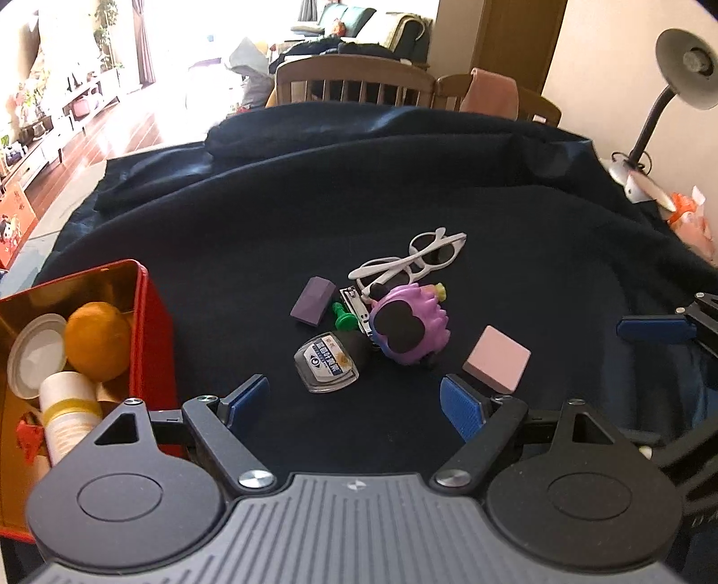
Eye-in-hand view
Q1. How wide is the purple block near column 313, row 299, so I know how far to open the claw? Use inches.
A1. about 0.9in

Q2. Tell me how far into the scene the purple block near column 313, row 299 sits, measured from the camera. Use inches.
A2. about 9.7in

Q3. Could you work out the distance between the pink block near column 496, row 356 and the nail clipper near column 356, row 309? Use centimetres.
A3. about 11.0cm

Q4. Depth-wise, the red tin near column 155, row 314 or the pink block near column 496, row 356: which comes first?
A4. the red tin

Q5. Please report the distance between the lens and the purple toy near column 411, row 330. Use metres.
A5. about 0.202m

